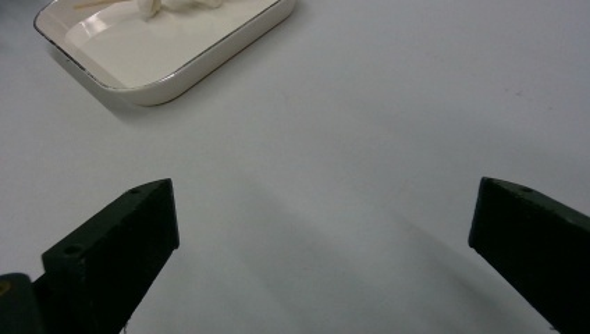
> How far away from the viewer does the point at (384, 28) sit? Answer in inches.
7.6 in
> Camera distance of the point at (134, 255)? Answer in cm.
6.7 cm
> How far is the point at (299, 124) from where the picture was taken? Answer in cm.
15.4 cm
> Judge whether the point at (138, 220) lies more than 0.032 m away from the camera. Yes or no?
yes
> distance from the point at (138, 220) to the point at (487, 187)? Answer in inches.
3.6 in
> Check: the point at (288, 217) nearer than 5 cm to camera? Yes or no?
no
